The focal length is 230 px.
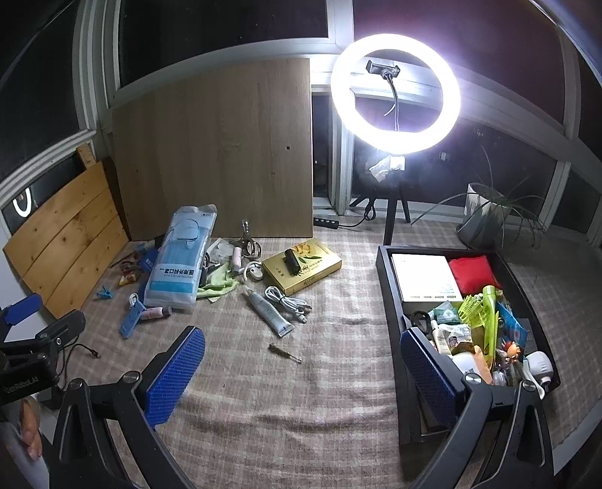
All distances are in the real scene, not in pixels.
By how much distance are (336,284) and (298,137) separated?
0.306 meters

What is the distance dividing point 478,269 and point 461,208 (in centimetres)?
30.8

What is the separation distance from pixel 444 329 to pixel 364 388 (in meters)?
0.144

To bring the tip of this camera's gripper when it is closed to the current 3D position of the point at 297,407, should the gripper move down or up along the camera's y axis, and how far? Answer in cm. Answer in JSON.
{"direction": "down", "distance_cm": 16.0}

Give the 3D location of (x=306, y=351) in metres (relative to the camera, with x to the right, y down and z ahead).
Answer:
(0.007, 0.138, 0.329)

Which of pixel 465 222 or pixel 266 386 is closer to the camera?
pixel 266 386

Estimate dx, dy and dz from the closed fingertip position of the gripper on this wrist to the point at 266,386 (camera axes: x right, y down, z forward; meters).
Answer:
(-0.051, 0.141, 0.160)

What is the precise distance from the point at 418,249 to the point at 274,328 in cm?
31.5

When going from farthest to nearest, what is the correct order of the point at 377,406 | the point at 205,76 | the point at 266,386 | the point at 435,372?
the point at 205,76 > the point at 266,386 > the point at 377,406 > the point at 435,372

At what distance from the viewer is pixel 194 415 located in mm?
248

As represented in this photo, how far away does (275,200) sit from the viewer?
501mm

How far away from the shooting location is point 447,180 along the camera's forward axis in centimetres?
54.4

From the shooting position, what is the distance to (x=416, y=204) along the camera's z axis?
0.612 meters

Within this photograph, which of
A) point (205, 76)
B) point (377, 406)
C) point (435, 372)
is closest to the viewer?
point (435, 372)

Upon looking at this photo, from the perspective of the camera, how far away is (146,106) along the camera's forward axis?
390mm

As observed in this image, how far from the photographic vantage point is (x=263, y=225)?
0.531 metres

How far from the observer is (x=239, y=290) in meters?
0.428

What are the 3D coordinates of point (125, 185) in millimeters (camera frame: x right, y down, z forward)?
(-498, -211, 494)

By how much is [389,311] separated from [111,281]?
0.642 metres

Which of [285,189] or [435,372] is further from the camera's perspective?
[285,189]

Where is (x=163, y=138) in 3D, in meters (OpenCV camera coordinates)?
(-0.337, -0.295, 0.435)

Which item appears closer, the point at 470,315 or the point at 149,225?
the point at 470,315

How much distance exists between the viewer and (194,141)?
0.440 meters

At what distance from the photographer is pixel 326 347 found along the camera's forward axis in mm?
331

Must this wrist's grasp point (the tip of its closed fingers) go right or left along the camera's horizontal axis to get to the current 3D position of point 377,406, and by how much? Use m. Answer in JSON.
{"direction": "right", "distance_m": 0.101}

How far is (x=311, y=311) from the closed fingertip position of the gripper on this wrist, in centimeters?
26.4

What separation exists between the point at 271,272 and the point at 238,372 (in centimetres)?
19.3
